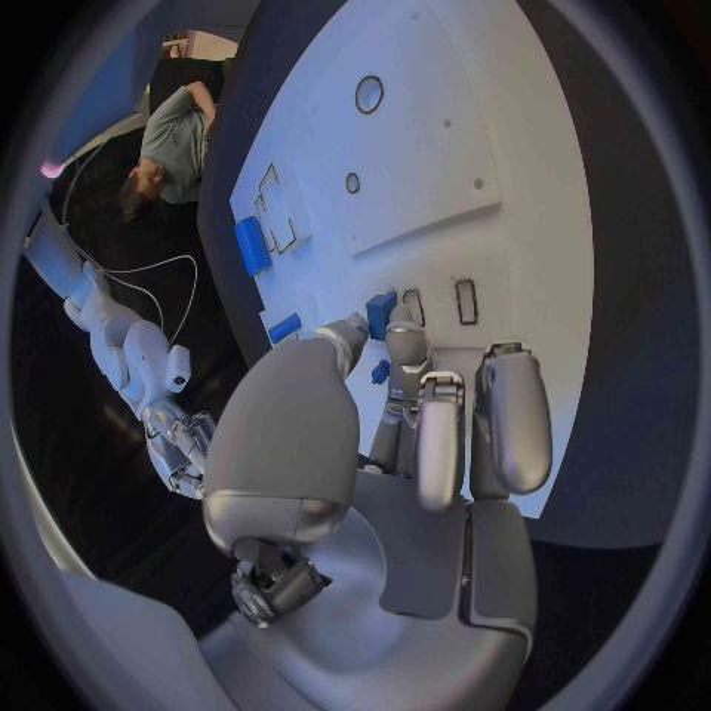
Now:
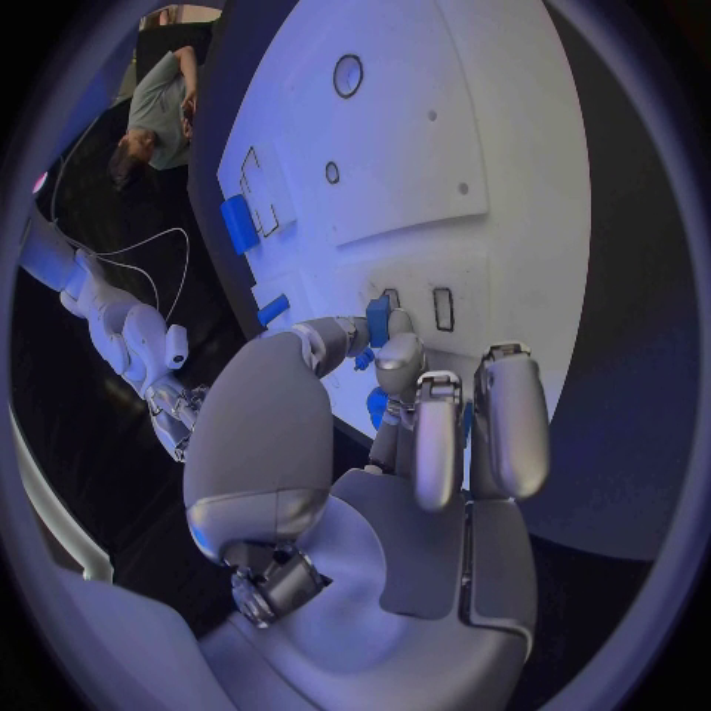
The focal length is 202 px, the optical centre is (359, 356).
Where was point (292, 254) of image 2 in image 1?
[306, 271]
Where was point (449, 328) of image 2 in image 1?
[473, 320]
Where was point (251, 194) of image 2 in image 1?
[266, 213]
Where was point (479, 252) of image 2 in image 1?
[496, 242]
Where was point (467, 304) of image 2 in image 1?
[489, 294]
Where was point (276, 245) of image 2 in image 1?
[289, 264]
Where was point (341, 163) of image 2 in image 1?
[361, 173]
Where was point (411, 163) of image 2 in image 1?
[429, 166]
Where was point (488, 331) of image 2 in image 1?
[510, 319]
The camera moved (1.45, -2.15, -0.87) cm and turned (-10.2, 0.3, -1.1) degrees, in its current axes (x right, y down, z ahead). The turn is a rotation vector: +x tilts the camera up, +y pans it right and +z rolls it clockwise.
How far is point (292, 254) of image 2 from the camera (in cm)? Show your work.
Same point in image 1: (306, 271)
Lens distortion: too large to triangulate
Depth by eye: about 19.1 cm
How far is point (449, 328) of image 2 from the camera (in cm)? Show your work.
Same point in image 1: (473, 320)
Lens distortion: too large to triangulate
Depth by eye: about 11.9 cm
